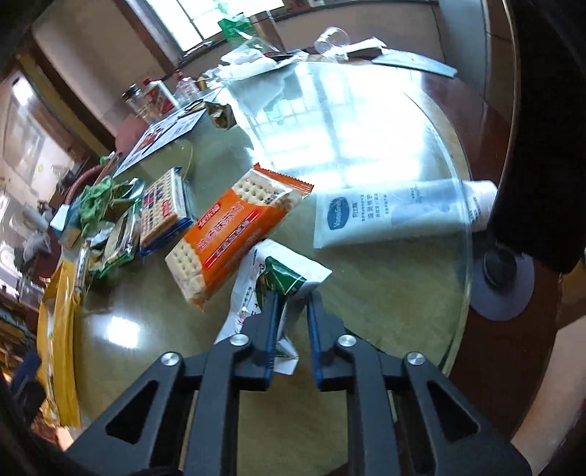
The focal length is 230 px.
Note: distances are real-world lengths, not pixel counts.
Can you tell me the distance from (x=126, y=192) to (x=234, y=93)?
11.87 inches

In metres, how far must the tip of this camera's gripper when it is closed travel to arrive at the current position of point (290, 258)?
0.028

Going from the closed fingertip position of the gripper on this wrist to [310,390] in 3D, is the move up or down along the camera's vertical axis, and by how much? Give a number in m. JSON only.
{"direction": "down", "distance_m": 0.064}

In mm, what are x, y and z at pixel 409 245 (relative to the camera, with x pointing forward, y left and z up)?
(151, -88, -3)

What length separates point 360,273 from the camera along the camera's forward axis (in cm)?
15.6

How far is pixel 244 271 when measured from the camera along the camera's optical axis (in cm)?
14.4

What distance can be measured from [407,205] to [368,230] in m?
0.035

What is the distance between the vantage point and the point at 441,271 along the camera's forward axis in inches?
5.26

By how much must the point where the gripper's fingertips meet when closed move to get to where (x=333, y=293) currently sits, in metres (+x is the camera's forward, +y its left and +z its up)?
(0.027, -0.029, -0.001)

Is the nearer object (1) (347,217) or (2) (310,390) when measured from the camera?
(2) (310,390)

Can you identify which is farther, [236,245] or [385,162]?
[385,162]

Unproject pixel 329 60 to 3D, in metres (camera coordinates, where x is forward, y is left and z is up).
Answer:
(0.390, -0.089, 0.416)

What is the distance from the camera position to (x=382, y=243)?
159mm

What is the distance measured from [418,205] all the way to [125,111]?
2134 mm

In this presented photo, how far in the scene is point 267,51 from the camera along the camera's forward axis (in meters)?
0.459

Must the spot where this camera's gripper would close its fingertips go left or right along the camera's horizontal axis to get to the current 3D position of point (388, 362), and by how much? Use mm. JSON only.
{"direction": "right", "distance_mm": 34}

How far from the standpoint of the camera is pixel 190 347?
0.175 m

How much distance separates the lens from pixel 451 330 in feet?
0.371

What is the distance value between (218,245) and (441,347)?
16.9cm

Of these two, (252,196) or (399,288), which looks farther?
(252,196)

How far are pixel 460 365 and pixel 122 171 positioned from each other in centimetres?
69.6

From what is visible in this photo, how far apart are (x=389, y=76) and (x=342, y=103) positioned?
14.9cm

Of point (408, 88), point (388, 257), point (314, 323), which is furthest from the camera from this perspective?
point (408, 88)

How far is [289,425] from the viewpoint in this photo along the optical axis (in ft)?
0.389

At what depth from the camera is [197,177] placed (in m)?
0.286

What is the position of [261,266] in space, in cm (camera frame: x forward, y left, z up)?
(12.9, 1.7, -1.4)

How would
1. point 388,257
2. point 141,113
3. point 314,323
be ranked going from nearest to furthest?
point 314,323, point 388,257, point 141,113
